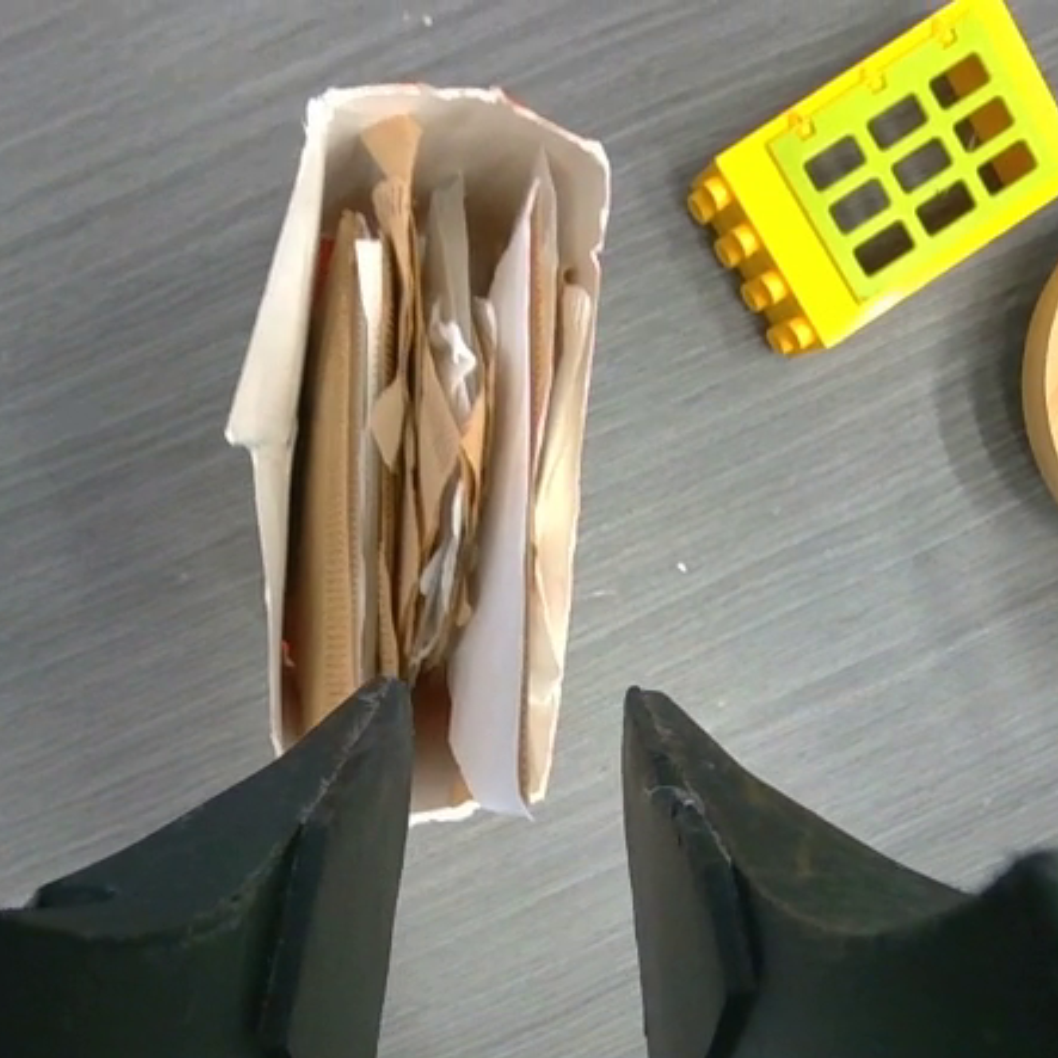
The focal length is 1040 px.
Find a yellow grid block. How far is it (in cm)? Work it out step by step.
Pixel: (920, 154)
Edges: (740, 273), (1040, 77)
Span in the image = √((1040 − 740)² + (273 − 77)²) = 358 px
True span ≈ 10.1 cm
Distance = focal length × true span / span in the image = 1040 × 10.1 / 358 = 29.3 cm
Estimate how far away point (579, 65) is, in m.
0.319
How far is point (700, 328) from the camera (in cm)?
33.2
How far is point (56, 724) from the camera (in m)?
0.329
